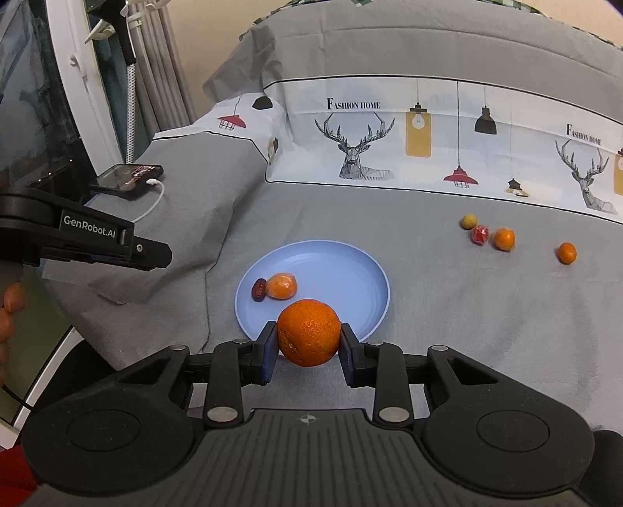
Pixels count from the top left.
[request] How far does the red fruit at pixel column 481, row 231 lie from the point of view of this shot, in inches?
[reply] Maybe 16 in.
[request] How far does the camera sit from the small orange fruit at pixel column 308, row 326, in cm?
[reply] Looks like 12 cm.
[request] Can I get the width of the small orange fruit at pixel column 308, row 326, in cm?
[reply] 3 cm wide.
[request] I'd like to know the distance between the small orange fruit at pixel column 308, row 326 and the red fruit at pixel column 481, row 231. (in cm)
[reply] Roughly 40 cm.
